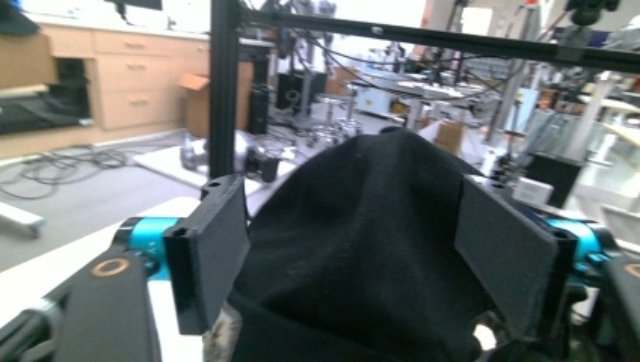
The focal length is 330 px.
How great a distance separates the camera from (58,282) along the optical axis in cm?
38.2

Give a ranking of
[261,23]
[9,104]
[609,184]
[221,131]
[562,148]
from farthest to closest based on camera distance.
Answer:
[609,184], [562,148], [9,104], [221,131], [261,23]

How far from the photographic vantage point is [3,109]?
78.28 inches

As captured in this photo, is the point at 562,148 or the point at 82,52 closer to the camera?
the point at 82,52

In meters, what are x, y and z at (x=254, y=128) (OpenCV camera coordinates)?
(-0.647, -0.509, 3.221)

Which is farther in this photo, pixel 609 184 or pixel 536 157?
pixel 609 184

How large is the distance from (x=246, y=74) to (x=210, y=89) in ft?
6.857

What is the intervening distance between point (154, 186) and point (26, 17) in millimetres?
1016

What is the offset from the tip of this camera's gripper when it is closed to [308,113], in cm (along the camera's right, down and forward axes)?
(-14.2, -77.1, 362.8)

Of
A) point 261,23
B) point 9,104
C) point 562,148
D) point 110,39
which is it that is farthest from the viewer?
point 562,148

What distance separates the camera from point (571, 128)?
2808mm

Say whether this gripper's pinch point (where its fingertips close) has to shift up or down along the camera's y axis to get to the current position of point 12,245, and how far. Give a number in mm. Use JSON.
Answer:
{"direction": "down", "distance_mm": 261}

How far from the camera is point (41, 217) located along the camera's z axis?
1454 millimetres

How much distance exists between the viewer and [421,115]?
215.4cm

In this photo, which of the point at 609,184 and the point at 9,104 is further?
the point at 609,184

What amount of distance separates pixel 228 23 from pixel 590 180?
393.1 cm

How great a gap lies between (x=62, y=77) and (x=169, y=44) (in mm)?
841

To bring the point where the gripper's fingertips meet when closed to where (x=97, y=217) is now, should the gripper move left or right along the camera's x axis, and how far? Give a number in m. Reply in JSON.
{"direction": "left", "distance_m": 1.111}

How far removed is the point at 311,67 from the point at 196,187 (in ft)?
6.790

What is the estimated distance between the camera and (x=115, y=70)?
2419 millimetres

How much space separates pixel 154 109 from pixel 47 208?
1.379 meters

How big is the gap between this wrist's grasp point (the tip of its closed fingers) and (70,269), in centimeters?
44.9

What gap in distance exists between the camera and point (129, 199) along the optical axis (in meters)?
1.801

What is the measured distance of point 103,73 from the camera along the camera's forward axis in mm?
2356

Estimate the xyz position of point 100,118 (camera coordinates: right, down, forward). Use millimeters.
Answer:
(-1649, -468, 2439)

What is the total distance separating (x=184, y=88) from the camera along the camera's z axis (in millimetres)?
2930

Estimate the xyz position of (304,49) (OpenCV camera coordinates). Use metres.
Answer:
(-0.171, -1.401, 3.475)
